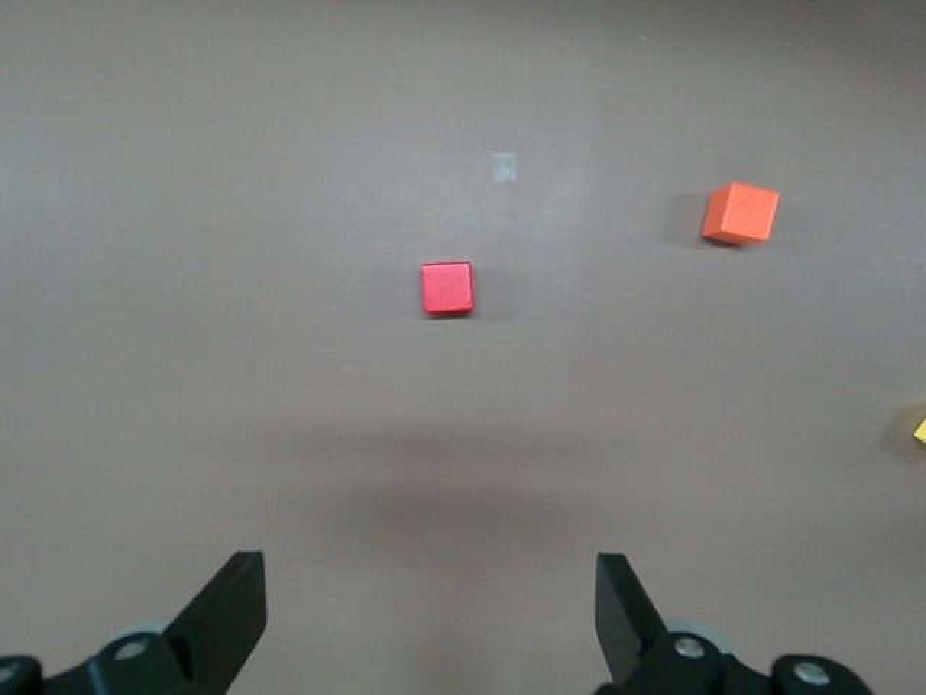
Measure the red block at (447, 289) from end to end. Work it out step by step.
Real size ≈ 5.4 cm
Edges: (445, 261), (449, 316)
Size in the image = √((449 - 445)² + (316 - 261)²) = 55 px
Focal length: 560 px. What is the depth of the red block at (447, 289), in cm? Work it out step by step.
Distance from the camera = focal length × real size / size in the image = 560 × 5.4 / 55 = 55.0 cm
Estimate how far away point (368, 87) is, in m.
0.58
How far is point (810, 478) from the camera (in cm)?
62.5
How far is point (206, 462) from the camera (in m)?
0.62
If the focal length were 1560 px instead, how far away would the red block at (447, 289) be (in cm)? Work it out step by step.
Distance from the camera = focal length × real size / size in the image = 1560 × 5.4 / 55 = 153.2 cm
